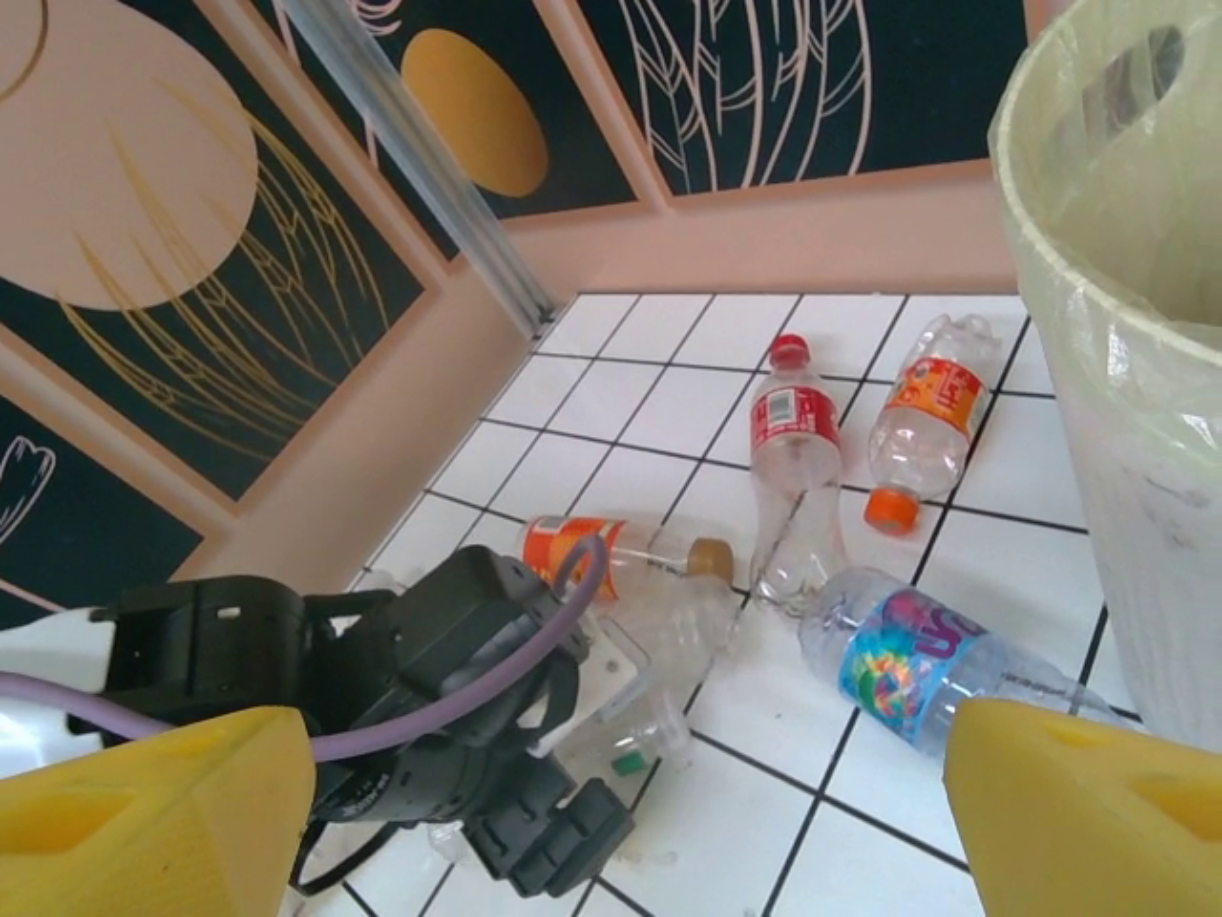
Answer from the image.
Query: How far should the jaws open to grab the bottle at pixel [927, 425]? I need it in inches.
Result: Close to 2.3 inches.
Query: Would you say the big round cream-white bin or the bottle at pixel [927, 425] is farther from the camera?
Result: The bottle sits farther back.
